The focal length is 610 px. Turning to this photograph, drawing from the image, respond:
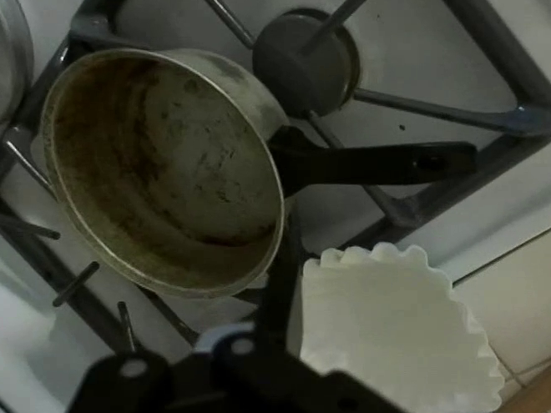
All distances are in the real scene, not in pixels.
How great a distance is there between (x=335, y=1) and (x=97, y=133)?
0.184 metres

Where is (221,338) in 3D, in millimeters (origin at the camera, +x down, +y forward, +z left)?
(25, 120, 10)

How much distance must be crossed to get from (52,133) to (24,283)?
0.897 ft

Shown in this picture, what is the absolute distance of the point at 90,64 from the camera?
1.211 ft

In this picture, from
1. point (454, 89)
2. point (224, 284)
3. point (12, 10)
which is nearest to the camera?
point (454, 89)

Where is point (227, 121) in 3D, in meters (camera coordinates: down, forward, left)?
(-0.055, 0.406, 0.030)

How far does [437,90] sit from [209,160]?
0.525 feet

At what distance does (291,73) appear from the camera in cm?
40.0

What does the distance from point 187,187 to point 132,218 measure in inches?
1.79

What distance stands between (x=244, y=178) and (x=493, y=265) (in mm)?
176

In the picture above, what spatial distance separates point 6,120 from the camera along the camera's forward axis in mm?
529

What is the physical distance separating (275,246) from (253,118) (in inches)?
3.01

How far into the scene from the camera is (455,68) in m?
0.365

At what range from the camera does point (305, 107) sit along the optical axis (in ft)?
1.331

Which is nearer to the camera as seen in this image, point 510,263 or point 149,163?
point 510,263

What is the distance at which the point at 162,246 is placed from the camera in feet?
1.476

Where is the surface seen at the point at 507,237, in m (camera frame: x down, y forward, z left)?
(0.020, 0.375, -0.147)

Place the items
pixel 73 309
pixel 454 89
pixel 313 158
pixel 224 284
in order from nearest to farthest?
pixel 313 158 < pixel 454 89 < pixel 224 284 < pixel 73 309

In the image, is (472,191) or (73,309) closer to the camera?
(472,191)

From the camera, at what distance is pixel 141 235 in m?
0.450

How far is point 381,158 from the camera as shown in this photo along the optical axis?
12.37 inches

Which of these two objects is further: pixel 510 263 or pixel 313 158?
pixel 510 263

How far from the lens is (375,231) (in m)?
0.424
